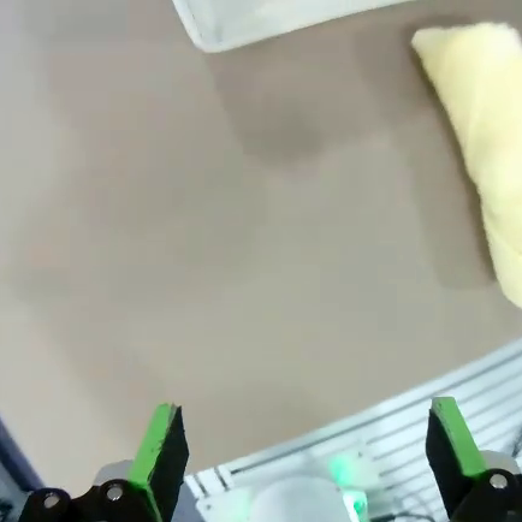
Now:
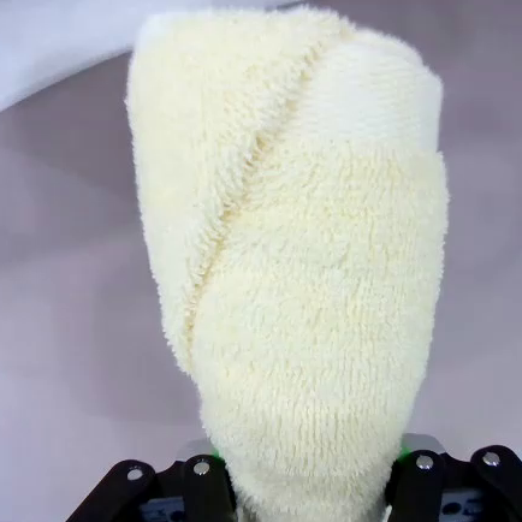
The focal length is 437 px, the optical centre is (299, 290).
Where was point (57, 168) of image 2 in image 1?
[344, 80]
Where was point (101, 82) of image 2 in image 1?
[374, 22]
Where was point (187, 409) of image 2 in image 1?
[445, 265]
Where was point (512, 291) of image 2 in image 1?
out of view
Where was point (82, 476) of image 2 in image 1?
[344, 362]
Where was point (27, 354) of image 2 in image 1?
[307, 241]
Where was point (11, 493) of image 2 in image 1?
[250, 416]
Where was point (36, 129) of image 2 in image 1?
[322, 50]
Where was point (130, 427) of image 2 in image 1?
[399, 292]
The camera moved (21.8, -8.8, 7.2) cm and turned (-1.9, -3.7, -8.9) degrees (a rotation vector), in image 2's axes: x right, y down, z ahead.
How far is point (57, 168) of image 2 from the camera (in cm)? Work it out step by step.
Same point in image 1: (344, 80)
Lens distortion: too large to triangulate
Estimated depth ≈ 22.0 cm
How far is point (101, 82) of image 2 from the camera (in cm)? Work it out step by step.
Same point in image 1: (374, 22)
Lens distortion: too large to triangulate
Estimated depth ≈ 20.6 cm
